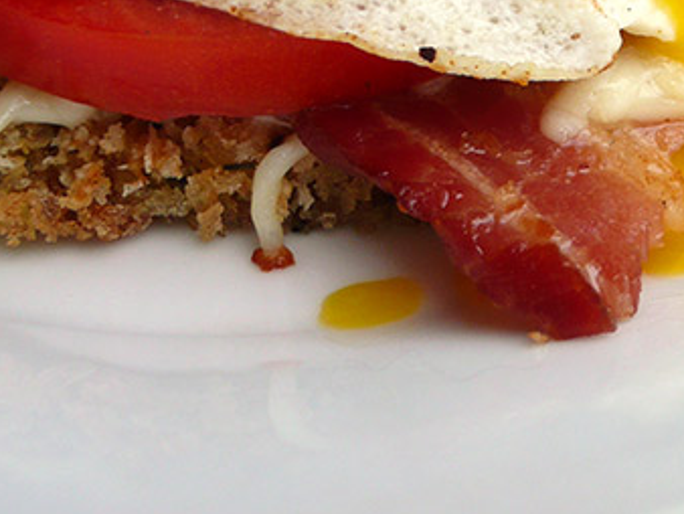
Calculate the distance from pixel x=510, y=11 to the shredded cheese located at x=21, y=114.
0.058 meters
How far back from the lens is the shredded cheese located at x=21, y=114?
0.260 meters
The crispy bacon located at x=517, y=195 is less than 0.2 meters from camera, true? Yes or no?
no
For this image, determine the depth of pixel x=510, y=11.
0.253 meters
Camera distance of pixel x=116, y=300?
0.249 meters
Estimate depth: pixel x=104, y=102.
0.259 meters
